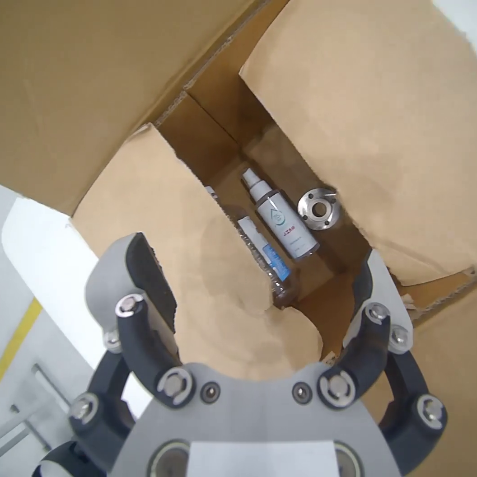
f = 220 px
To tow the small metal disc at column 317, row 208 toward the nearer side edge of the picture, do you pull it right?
Yes
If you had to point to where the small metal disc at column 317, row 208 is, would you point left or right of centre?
Right
